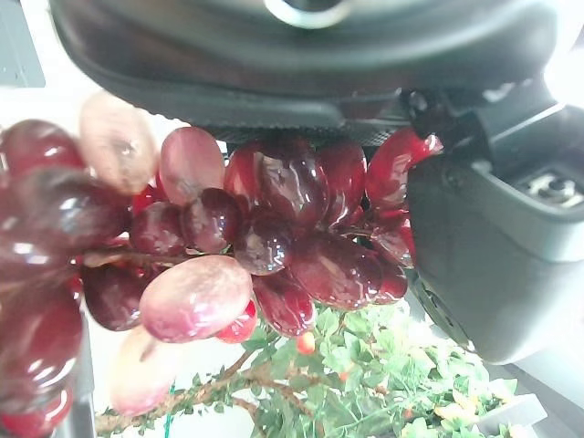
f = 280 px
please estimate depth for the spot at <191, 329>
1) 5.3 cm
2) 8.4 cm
2)
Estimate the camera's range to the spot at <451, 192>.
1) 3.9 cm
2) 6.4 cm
2)
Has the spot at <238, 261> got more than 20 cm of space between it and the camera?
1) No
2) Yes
1)
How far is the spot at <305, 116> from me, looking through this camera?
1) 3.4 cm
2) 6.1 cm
2)
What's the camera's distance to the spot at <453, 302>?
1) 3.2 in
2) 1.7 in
1)
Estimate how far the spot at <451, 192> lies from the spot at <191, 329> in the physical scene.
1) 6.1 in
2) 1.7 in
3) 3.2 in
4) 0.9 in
3)
